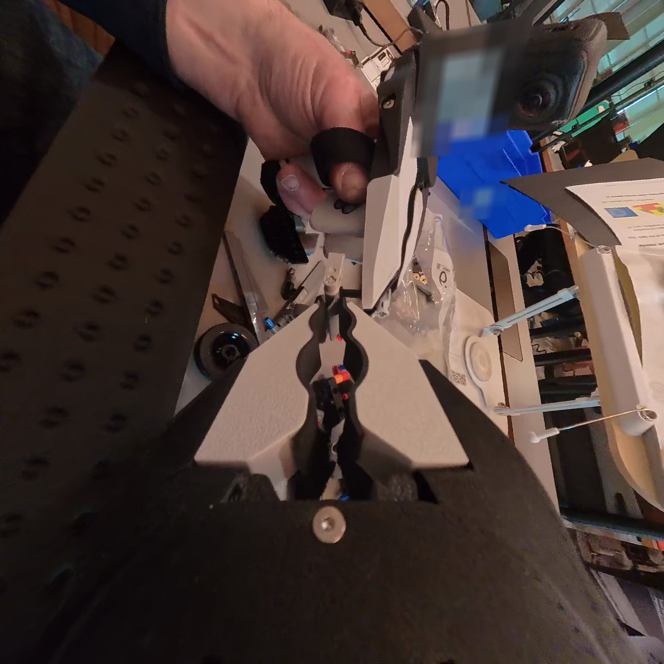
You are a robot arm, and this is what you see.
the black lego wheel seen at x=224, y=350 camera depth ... 197 millimetres
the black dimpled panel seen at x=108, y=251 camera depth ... 161 millimetres
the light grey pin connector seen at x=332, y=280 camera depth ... 135 millimetres
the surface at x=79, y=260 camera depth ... 152 millimetres
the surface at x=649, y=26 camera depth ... 4329 millimetres
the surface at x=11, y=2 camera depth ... 236 millimetres
